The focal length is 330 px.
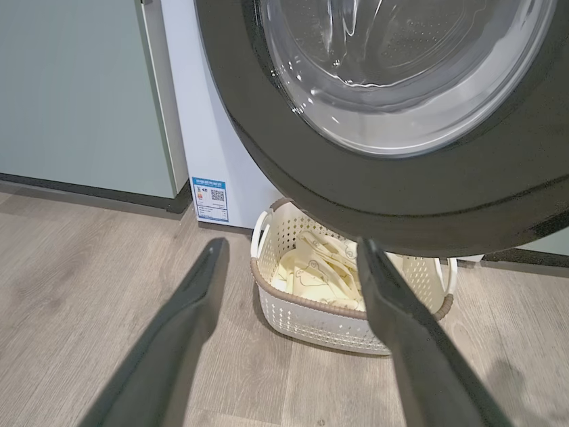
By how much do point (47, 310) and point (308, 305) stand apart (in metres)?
0.50

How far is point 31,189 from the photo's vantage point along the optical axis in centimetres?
87.1

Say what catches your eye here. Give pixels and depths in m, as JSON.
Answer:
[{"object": "basket", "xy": [329, 321], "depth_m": 0.469}]

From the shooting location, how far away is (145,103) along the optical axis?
558 millimetres

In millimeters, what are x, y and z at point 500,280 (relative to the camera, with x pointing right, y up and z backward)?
(447, -140, -672)

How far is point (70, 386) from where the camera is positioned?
520 mm

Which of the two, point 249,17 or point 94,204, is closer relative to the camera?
point 249,17

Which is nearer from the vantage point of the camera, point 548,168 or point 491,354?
point 548,168

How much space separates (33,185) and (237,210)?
0.61m

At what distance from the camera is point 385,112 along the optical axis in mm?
500

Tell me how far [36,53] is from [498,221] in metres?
0.69

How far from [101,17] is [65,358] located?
1.768ft

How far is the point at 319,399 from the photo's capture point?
0.50 m

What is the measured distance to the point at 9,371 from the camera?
535 mm

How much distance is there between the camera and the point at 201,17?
0.41 meters

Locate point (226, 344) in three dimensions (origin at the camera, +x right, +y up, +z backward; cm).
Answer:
(-9.7, -21.9, -56.1)

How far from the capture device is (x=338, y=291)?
1.692 ft

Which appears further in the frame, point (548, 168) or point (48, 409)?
point (48, 409)
